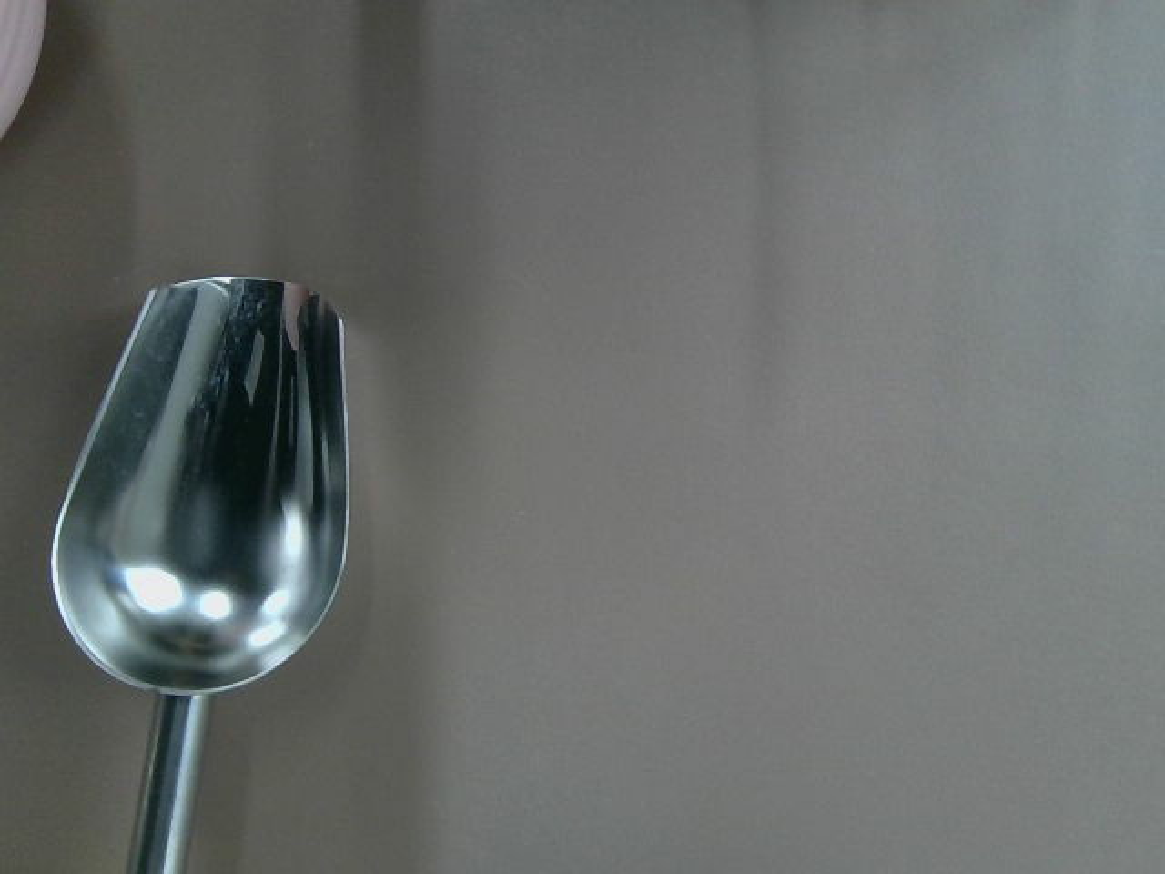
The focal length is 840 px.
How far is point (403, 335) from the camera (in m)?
0.326
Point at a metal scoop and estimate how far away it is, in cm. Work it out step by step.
Location: (201, 541)
Opposite edges: (56, 526), (322, 615)
Size in pixels = sqrt((322 - 56)^2 + (615 - 526)^2) = 280 px
Actual size ≈ 9.6 cm
Depth = focal length * actual size / size in pixels = 840 * 9.6 / 280 = 28.8 cm
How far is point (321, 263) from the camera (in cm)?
32.4
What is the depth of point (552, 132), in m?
0.325
